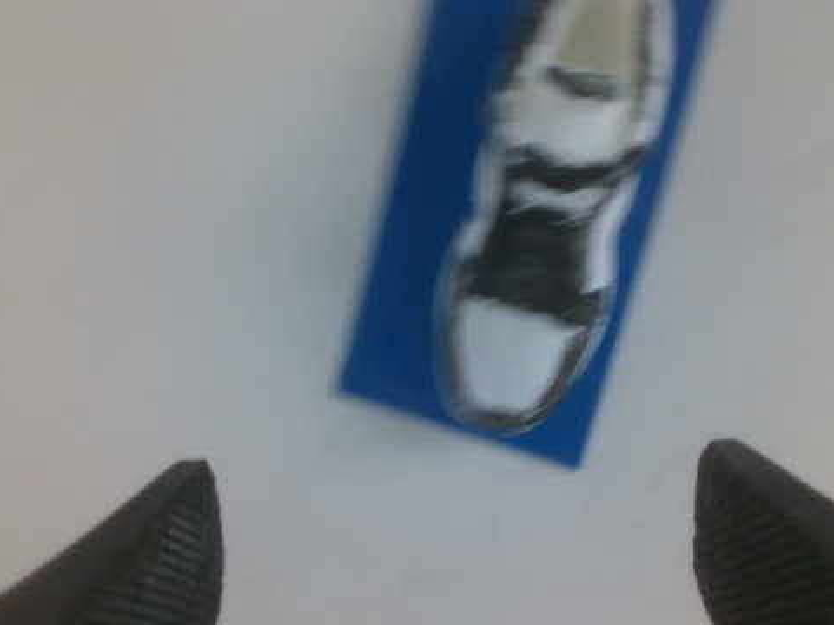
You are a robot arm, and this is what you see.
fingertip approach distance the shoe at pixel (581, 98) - 5 in.
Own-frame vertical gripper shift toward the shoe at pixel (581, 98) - Up.
